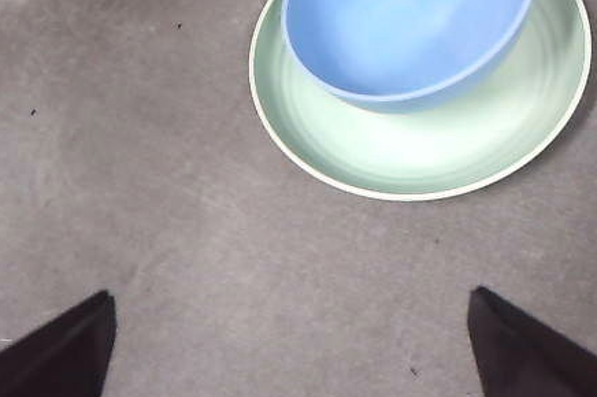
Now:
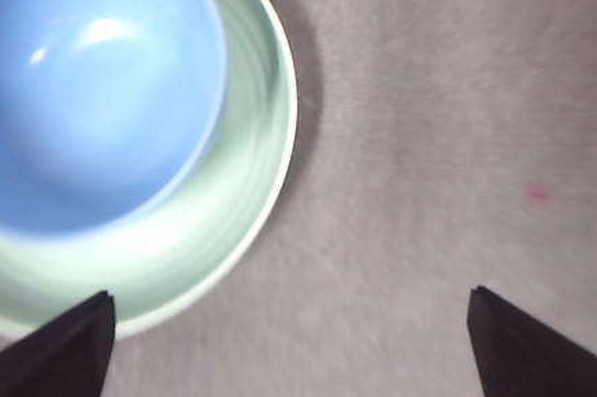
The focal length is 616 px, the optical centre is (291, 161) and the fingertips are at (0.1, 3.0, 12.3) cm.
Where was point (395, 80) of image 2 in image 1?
out of view
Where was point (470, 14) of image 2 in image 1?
out of view
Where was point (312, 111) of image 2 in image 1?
[584, 107]
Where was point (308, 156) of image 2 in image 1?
[570, 138]
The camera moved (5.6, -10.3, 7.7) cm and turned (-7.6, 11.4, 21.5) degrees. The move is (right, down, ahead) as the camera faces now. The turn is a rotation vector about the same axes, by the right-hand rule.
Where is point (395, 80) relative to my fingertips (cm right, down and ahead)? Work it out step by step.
Match in image 1: out of view, so can't triangulate
Depth ~ 29.3 cm
Right of the camera = (x - centre x) * depth / focal length = (395 - 291) * 29.3 / 616 = 4.9 cm
Down from the camera = (y - centre y) * depth / focal length = (80 - 161) * 29.3 / 616 = -3.9 cm
Offset = (right, down, depth) - fingertips = (4.9, -3.9, 29.3) - (0.1, 3.0, 12.3) = (4.8, -6.9, 17.0) cm
Would closing now pinch that exact spot? no
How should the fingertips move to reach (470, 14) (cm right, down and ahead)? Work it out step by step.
Match in image 1: out of view, so can't triangulate
Depth ~ 29.5 cm
Right of the camera = (x - centre x) * depth / focal length = (470 - 291) * 29.5 / 616 = 8.6 cm
Down from the camera = (y - centre y) * depth / focal length = (14 - 161) * 29.5 / 616 = -7.0 cm
Offset = (right, down, depth) - fingertips = (8.6, -7.0, 29.5) - (0.1, 3.0, 12.3) = (8.5, -10.0, 17.2) cm
Would closing now pinch that exact spot? no
